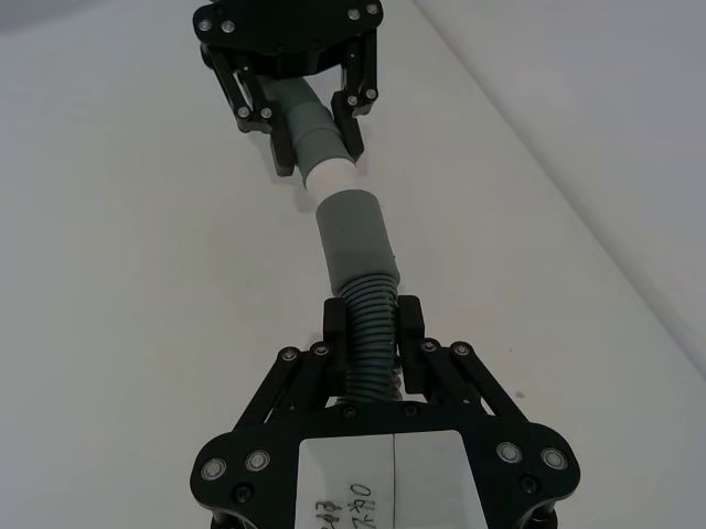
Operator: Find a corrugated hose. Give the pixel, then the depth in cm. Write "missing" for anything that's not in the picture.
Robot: [370, 320], 16.9 centimetres
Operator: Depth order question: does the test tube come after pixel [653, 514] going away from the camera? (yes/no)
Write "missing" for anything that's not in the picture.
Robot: missing
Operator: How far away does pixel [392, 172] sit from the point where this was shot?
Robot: 40.6 centimetres
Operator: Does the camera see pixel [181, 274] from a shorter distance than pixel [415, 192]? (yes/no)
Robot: yes
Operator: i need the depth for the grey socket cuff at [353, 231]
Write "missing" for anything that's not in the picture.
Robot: 18.3 centimetres
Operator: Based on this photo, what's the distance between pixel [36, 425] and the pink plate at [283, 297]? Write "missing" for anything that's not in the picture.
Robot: missing
